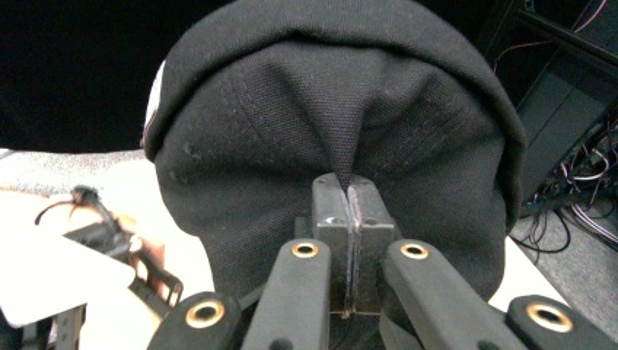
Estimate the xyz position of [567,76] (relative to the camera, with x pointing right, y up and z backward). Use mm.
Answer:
(921, 349, -1117)

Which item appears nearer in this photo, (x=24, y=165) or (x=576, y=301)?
(x=576, y=301)

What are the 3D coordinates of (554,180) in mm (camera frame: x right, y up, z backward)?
(1065, -23, -1360)

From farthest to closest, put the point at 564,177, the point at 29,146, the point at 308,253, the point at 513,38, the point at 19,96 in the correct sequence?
the point at 564,177
the point at 513,38
the point at 29,146
the point at 19,96
the point at 308,253

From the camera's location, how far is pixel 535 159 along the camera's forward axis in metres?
1.272

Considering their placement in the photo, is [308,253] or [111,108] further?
[111,108]

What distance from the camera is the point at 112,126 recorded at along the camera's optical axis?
1.145m

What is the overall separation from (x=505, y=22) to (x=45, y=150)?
1779mm

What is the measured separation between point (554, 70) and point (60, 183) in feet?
6.469

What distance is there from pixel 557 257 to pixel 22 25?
206.2 cm

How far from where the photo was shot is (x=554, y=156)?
1.209 metres

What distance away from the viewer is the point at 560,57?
1124 mm

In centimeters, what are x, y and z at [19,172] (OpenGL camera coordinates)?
(-119.6, 0.8, -130.2)

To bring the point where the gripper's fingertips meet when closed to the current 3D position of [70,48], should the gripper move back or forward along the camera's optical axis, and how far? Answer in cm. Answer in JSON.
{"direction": "forward", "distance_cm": 82.1}

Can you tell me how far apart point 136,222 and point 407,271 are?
0.255m

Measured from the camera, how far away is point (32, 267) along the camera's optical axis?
19.2 cm

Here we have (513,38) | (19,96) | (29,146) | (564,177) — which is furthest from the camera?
(564,177)

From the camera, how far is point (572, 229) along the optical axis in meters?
1.478

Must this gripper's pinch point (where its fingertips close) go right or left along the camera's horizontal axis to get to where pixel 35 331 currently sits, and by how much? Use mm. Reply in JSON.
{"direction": "left", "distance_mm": 197}

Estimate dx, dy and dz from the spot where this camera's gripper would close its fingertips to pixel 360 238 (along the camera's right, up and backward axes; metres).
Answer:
(0.004, -0.009, 0.033)

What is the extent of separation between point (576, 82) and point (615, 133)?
43.5 centimetres

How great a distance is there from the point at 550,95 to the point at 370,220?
1451 mm

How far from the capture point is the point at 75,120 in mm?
1096

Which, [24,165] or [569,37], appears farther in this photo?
[24,165]

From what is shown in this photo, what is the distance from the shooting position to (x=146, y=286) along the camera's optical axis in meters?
0.257

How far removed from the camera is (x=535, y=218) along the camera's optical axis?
4.862 feet

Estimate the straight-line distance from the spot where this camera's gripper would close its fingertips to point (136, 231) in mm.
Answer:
212
